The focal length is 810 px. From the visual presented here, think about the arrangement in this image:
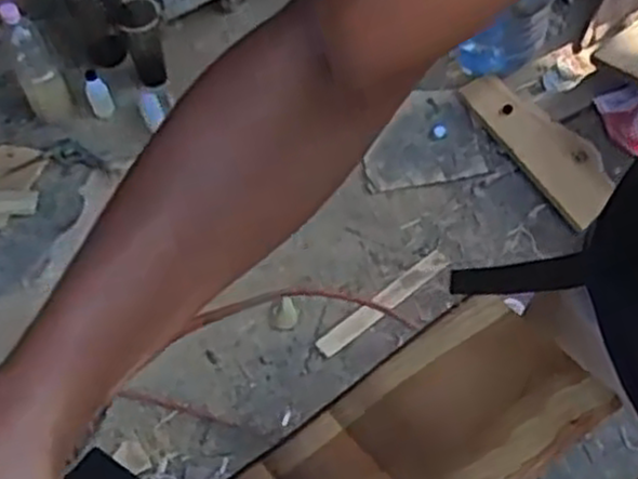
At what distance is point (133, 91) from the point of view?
70.84 inches

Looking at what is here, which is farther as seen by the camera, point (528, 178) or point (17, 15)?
point (528, 178)

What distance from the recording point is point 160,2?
1.624 meters

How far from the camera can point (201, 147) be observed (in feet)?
1.319

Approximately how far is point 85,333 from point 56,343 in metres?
0.013

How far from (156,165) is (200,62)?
1.503 m

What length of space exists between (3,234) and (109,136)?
1.030 feet

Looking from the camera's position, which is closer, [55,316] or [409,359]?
[55,316]

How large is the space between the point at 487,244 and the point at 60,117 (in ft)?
2.925

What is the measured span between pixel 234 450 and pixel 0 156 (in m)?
0.747

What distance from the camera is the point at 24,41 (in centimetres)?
155.0

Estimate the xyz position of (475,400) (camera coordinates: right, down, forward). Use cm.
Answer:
(12.8, 13.2, 64.8)

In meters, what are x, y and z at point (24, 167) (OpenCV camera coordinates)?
(-0.566, -0.136, 1.635)

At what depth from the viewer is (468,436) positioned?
629 millimetres

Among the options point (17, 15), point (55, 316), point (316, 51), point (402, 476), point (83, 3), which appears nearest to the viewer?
point (55, 316)

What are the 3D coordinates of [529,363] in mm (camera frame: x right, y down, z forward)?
(175, 104, 659)

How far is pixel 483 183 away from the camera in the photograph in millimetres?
1681

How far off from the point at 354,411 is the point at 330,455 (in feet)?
0.135

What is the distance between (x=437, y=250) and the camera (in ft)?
5.336

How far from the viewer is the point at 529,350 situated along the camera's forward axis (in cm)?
66.5

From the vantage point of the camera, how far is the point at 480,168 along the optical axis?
1.697 meters

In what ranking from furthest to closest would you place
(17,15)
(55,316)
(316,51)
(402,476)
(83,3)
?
(83,3)
(17,15)
(402,476)
(316,51)
(55,316)

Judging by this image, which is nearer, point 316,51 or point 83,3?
point 316,51
